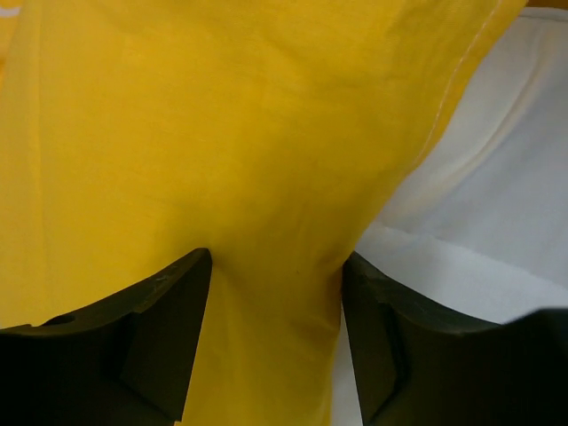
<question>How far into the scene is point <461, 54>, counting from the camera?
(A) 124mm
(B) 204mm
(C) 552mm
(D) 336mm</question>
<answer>(A) 124mm</answer>
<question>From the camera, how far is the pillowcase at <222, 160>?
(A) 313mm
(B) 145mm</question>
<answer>(B) 145mm</answer>
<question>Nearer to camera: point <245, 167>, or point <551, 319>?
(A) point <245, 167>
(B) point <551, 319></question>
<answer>(B) point <551, 319></answer>
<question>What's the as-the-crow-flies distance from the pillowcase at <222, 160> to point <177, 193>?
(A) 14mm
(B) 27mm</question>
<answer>(B) 27mm</answer>
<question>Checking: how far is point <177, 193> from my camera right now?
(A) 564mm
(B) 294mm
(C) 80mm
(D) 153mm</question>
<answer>(D) 153mm</answer>
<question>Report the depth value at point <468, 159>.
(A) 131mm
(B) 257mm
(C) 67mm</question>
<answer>(A) 131mm</answer>
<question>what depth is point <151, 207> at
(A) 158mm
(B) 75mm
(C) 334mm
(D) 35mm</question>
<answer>(A) 158mm</answer>
